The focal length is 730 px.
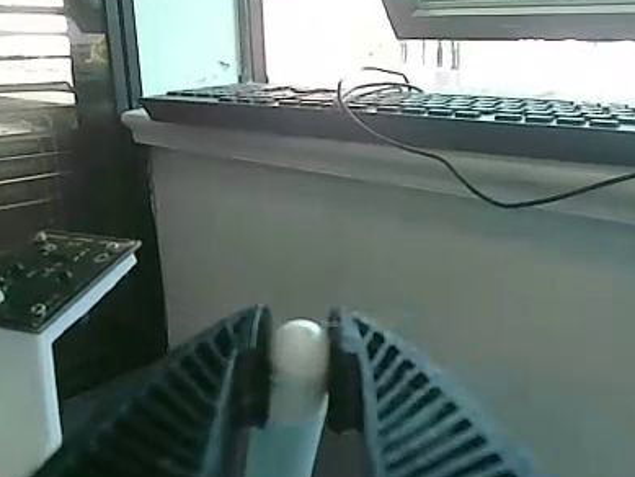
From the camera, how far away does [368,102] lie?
525 mm

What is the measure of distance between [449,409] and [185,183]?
0.635m

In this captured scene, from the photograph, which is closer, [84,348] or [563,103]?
[563,103]

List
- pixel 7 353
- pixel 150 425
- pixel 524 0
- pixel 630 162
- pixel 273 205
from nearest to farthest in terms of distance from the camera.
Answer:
pixel 150 425 → pixel 7 353 → pixel 630 162 → pixel 273 205 → pixel 524 0

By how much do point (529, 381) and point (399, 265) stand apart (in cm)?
12.4

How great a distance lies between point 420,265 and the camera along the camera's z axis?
544 millimetres

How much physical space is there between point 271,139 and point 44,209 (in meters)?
0.286

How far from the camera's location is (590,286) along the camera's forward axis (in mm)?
454

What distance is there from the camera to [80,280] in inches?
7.32

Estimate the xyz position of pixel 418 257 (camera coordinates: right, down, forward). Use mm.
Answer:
(75, 14, 542)

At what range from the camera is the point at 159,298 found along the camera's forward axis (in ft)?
2.660

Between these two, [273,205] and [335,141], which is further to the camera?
[273,205]

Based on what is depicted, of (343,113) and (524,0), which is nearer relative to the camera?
(343,113)

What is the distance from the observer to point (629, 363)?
45.5 cm

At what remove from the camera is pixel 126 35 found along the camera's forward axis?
74.9cm

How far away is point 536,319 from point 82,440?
0.433 m

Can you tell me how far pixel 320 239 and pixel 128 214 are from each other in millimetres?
272

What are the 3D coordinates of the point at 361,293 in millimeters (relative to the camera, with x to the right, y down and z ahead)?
(36, 44, 596)

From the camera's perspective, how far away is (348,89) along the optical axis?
0.577 meters

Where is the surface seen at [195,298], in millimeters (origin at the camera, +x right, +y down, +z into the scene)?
(-125, 60, 761)

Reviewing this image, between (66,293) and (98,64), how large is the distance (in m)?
0.627

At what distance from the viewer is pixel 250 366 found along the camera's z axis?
0.114m

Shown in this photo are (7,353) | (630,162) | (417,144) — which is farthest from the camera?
(417,144)
